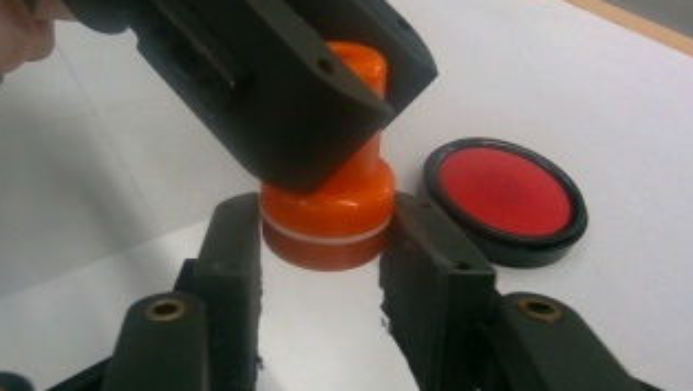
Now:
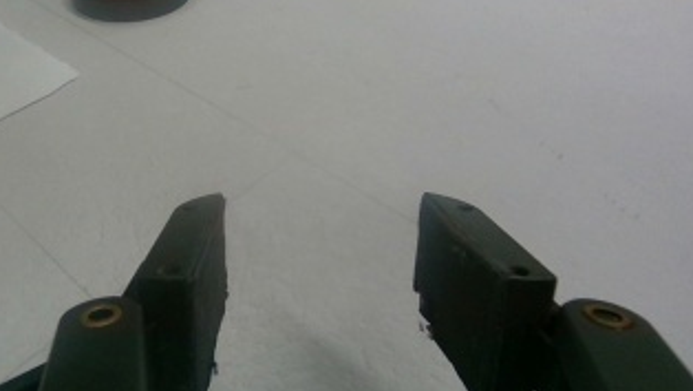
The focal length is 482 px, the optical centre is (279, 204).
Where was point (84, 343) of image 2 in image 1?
on the gripper
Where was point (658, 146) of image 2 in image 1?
out of view
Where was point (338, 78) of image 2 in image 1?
out of view
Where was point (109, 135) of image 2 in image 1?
out of view
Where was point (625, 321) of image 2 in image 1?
on the gripper
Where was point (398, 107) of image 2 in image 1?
out of view
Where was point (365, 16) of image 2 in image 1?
out of view
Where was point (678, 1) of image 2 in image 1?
out of view
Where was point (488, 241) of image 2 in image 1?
on the gripper
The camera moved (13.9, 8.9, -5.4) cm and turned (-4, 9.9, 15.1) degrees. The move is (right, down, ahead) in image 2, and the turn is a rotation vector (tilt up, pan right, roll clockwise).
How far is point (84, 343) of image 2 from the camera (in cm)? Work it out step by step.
Match in image 1: it moves with the camera, so can't triangulate
Depth ≈ 6.2 cm
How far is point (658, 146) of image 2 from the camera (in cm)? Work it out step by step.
Match in image 1: out of view, so can't triangulate
Depth ≈ 19.6 cm
